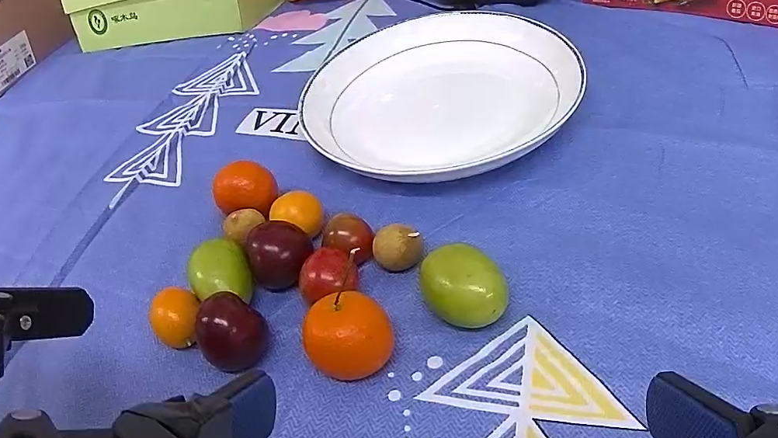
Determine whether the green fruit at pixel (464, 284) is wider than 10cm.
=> no
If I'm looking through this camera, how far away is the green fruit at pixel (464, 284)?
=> 25.5cm
